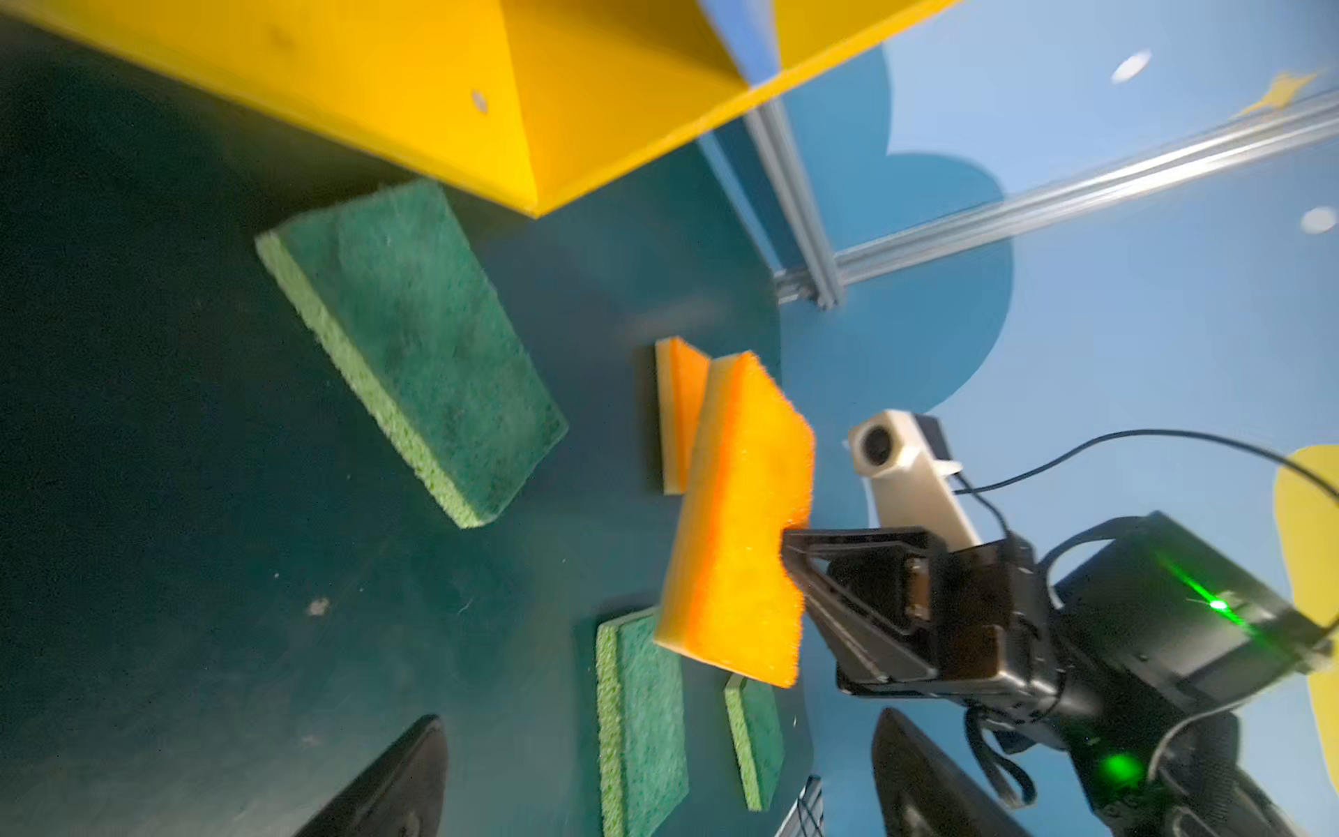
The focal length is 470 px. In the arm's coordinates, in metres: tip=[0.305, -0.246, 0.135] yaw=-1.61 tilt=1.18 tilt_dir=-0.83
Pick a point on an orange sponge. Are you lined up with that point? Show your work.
Orange sponge: pixel (732, 602)
Going straight down, the gripper lands at: (321, 684)
Offset right in the picture ≈ 0.079 m
Offset up in the picture ≈ 0.023 m
Picture right, in the arm's axes = (cos(yaw), sin(yaw)) = (cos(-1.61), sin(-1.61)) = (-0.039, -0.999)
Picture up, in the arm's axes = (-sin(yaw), cos(yaw)) = (0.999, -0.039)
Move = offset right · picture right + offset up · picture up = 0.079 · (-0.039, -0.999) + 0.023 · (0.999, -0.039) = (0.020, -0.080) m
New position = tip + move = (0.305, -0.246) + (0.020, -0.080) = (0.325, -0.326) m
Length of the move = √(0.020² + (-0.080)²) = 0.082 m
Lined up (within 0.02 m)? 0.082 ≥ 0.02, so no
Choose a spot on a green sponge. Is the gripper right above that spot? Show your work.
Green sponge: pixel (379, 274)
Going straight down, the gripper lands at: (321, 684)
Offset right in the picture ≈ -0.014 m (measured parallel to the ground, though from here the point appears right of the landing spot)
Offset up in the picture ≈ 0.128 m
Picture right, in the arm's axes = (cos(yaw), sin(yaw)) = (cos(-1.61), sin(-1.61)) = (-0.039, -0.999)
Picture up, in the arm's axes = (-sin(yaw), cos(yaw)) = (0.999, -0.039)
Move = offset right · picture right + offset up · picture up = -0.014 · (-0.039, -0.999) + 0.128 · (0.999, -0.039) = (0.128, 0.009) m
New position = tip + move = (0.305, -0.246) + (0.128, 0.009) = (0.433, -0.237) m
Length of the move = √(0.128² + 0.009²) = 0.128 m
Lined up (within 0.02 m)? 0.128 ≥ 0.02, so no
